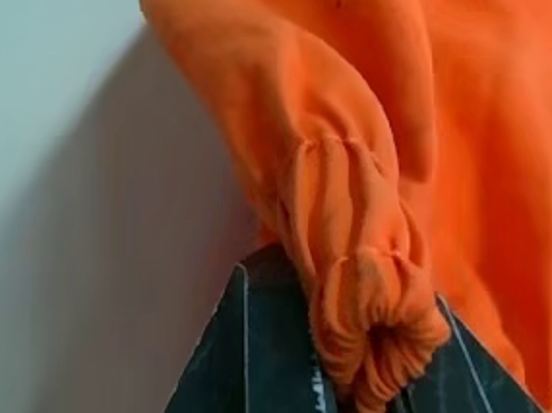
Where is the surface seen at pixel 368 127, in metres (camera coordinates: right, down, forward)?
(0.010, -0.008, 0.082)

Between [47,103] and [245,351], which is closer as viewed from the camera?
[245,351]

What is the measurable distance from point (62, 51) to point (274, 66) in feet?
0.30

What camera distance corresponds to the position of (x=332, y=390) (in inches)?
2.57

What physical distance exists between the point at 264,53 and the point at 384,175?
21 mm

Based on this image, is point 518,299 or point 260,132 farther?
point 518,299

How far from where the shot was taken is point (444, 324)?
0.229ft

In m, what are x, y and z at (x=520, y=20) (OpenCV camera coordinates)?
(0.054, -0.041, 0.171)

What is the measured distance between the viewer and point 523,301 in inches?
5.20

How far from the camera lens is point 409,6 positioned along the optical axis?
0.345 feet

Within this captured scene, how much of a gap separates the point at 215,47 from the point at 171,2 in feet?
0.04

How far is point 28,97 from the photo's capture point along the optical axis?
15.6cm

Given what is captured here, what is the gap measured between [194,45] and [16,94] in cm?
7.4

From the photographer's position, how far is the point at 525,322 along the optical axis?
0.431ft

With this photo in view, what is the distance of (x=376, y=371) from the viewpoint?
6.7cm

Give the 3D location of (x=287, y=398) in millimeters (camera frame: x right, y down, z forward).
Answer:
(1, 16, 63)

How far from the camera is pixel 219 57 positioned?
0.09m

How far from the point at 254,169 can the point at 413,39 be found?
0.107ft

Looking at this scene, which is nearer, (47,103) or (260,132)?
(260,132)

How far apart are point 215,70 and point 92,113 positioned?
7.7cm

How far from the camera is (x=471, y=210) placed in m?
0.14
